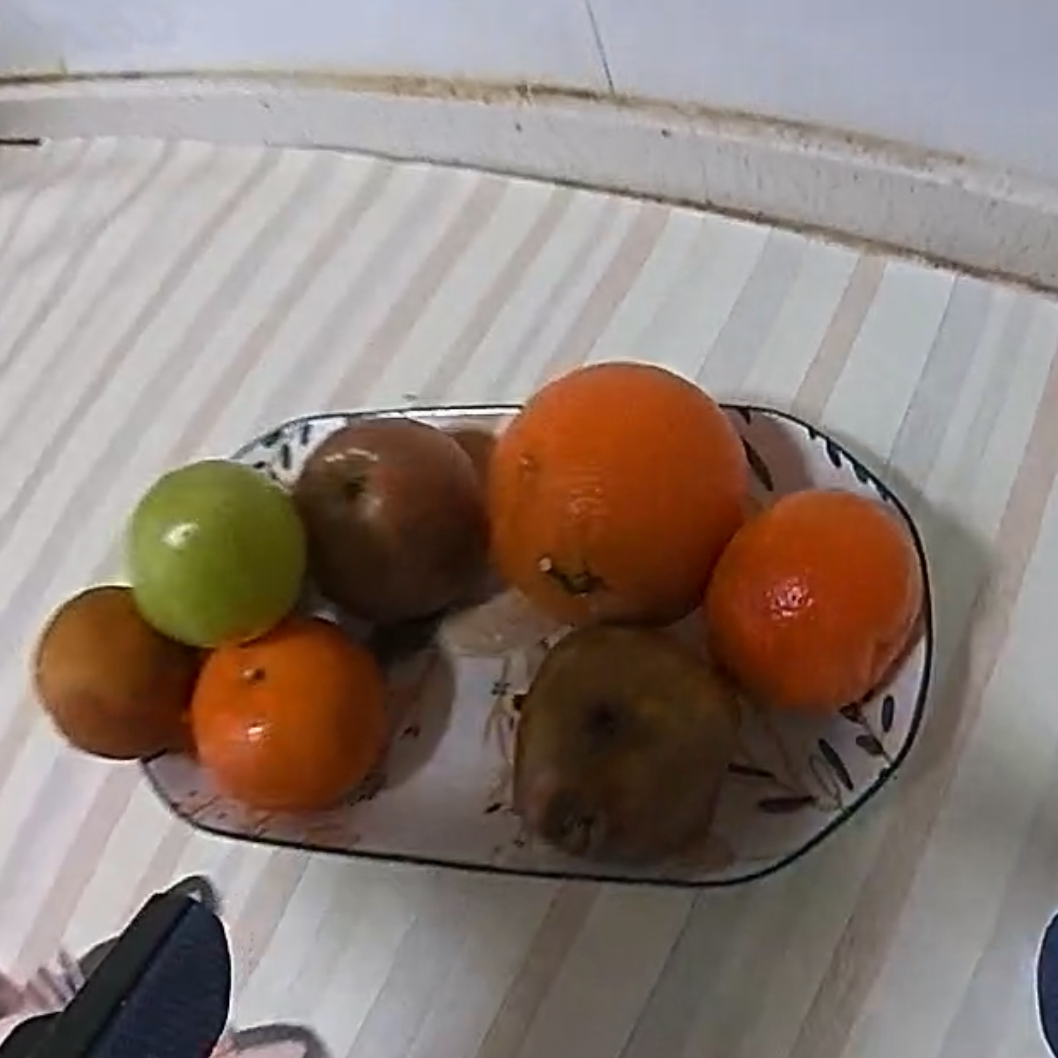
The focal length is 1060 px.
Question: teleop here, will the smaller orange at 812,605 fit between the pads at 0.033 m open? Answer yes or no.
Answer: No.

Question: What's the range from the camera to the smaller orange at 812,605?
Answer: Roughly 270 mm.

